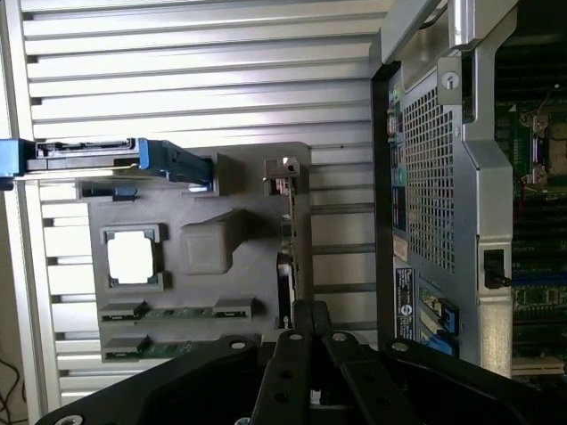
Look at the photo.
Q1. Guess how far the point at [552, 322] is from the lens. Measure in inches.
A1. 12.6 inches

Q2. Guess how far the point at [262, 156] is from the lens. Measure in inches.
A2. 13.2 inches

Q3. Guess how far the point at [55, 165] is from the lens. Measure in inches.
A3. 7.4 inches

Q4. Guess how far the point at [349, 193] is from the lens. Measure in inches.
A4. 13.4 inches

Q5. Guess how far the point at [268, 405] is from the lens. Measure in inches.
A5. 2.8 inches

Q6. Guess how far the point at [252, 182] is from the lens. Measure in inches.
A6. 13.3 inches

